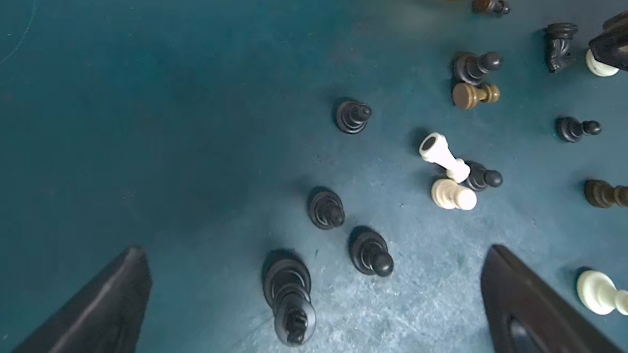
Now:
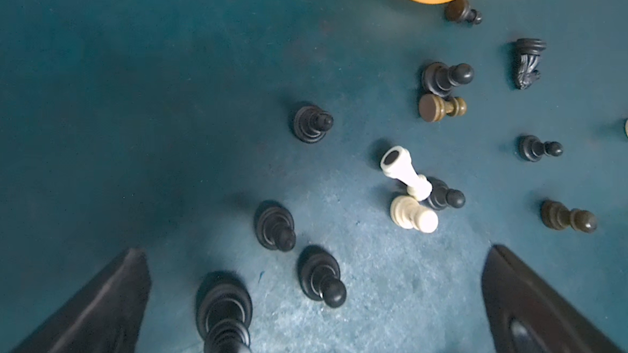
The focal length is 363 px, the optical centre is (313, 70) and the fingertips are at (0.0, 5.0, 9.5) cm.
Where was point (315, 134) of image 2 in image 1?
[356, 125]
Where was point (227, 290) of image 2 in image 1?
[288, 264]
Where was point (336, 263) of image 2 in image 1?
[383, 241]
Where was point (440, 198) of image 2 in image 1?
[479, 179]
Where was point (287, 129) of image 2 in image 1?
[331, 122]
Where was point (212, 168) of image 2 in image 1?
[268, 160]
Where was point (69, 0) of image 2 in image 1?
[143, 25]
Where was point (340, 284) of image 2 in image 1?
[388, 257]
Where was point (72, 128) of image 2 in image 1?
[152, 131]
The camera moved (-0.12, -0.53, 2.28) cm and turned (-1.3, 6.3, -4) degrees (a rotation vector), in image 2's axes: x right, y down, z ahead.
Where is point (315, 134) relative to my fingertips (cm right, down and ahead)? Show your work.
Same point in image 1: (356, 125)
Lens distortion: small
With the camera's turn undone = (356, 125) rotated by (1.3, -6.3, 4) degrees = (312, 118)
Shift in y = 118 - 134 = -16 px
Pixels from centre = 118 - 70 = 48 px
Depth = (focal length * move down - pixels from centre * move ahead) / shift = (363 * (-0.53) - 48 * 2.28) / (-16) = (-192.39 - 109.44) / (-16) = -301.83 / (-16) = 18.9 cm
Right of the camera ≈ 0.1 cm
Down from the camera ≈ 3.1 cm
Offset = (right, down, depth) - fingertips = (0.1, 3.1, 18.9) - (0.0, 5.0, 9.5) = (0.1, -1.9, 9.4) cm
Between the fingers? no
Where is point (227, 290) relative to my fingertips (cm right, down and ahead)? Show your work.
Same point in image 1: (288, 264)
Lens distortion: small
With the camera's turn undone = (288, 264) rotated by (1.3, -6.3, 4) degrees = (235, 253)
Shift in y = 253 - 290 = -37 px
Pixels from centre = 253 - 70 = 183 px
Depth = (focal length * move down - pixels from centre * move ahead) / shift = (363 * (-0.53) - 183 * 2.28) / (-37) = (-192.39 - 417.24) / (-37) = -609.63 / (-37) = 16.5 cm
Right of the camera ≈ -3.9 cm
Down from the camera ≈ 9.4 cm
Offset = (right, down, depth) - fingertips = (-3.9, 9.4, 16.5) - (0.0, 5.0, 9.5) = (-3.9, 4.4, 7.0) cm
Between the fingers? no
